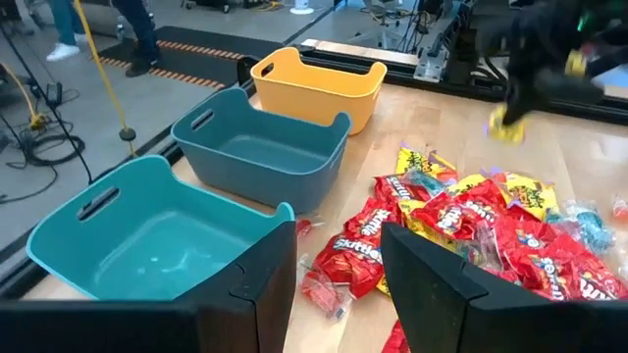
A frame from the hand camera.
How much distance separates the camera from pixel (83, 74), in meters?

Approx. 2.564 meters.

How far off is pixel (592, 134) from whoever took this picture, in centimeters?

Approx. 52.8 centimeters.

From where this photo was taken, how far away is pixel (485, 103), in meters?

Approx. 0.603 meters.

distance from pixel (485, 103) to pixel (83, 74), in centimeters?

Approx. 304.7 centimeters.

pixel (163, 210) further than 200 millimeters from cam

Yes.

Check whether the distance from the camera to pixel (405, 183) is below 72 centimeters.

Yes.

